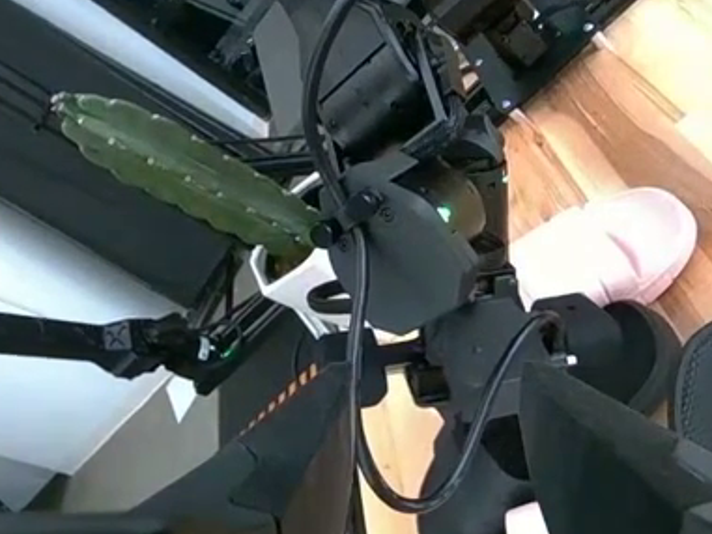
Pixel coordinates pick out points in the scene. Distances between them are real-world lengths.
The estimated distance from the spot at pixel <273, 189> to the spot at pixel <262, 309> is 33.7 cm.
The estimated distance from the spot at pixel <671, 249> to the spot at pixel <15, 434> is 387.1 cm.
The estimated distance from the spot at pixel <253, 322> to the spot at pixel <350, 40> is 65.5 cm.
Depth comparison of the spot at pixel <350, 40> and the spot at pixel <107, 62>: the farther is the spot at pixel <107, 62>.
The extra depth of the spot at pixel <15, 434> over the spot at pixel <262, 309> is 262.0 cm.
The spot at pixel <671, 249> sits 41.5 cm from the camera.
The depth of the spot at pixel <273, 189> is 56.7 cm.
